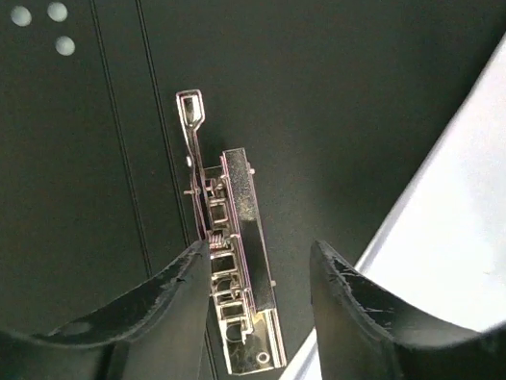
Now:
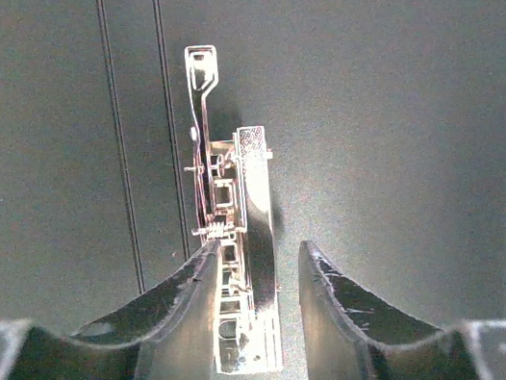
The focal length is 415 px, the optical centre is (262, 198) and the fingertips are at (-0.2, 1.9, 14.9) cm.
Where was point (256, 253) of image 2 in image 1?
[251, 260]
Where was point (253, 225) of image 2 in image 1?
[246, 235]
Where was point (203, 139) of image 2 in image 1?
[197, 166]
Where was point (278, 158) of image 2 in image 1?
[262, 175]
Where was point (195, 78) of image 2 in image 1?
[186, 116]
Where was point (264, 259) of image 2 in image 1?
[258, 262]
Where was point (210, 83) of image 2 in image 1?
[199, 119]
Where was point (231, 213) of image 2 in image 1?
[227, 227]
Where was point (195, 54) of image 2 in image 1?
[185, 98]
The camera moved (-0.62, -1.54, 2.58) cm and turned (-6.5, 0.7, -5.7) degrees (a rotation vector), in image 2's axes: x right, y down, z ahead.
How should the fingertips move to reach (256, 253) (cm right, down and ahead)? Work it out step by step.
In image 1: (251, 260)
Lens distortion: small
With the camera's turn undone = (251, 260) rotated by (6.5, -0.7, 5.7) degrees = (242, 211)
Parallax in y = 211 - 253 = -42 px
Pixels from centre = 211 - 198 = 13 px
Depth = (focal length * move down - pixels from centre * move ahead) / parallax = (415 * (-1.54) - 13 * 2.58) / (-42) = (-639.1 - 33.54) / (-42) = -672.64 / (-42) = 16.0 cm
Right of the camera = (x - centre x) * depth / focal length = (256 - 262) * 16.0 / 415 = -0.2 cm
Down from the camera = (y - centre y) * depth / focal length = (253 - 198) * 16.0 / 415 = 2.1 cm
From the fingertips = (right, down, depth) - fingertips = (-0.2, 2.1, 16.0) - (-0.2, 1.9, 14.9) = (0.0, 0.2, 1.1) cm
Between the fingers? maybe
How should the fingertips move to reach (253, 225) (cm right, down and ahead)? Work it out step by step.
In image 1: (246, 235)
Lens distortion: small
With the camera's turn undone = (246, 235) rotated by (6.5, -0.7, 5.7) degrees = (240, 186)
Parallax in y = 186 - 225 = -39 px
Pixels from centre = 186 - 198 = -12 px
Depth = (focal length * move down - pixels from centre * move ahead) / parallax = (415 * (-1.54) - (-12) * 2.58) / (-39) = (-639.1 - (-30.96)) / (-39) = -608.14 / (-39) = 15.6 cm
Right of the camera = (x - centre x) * depth / focal length = (253 - 262) * 15.6 / 415 = -0.3 cm
Down from the camera = (y - centre y) * depth / focal length = (225 - 198) * 15.6 / 415 = 1.0 cm
From the fingertips = (right, down, depth) - fingertips = (-0.3, 1.0, 15.6) - (-0.2, 1.9, 14.9) = (-0.1, -0.9, 0.7) cm
Between the fingers? maybe
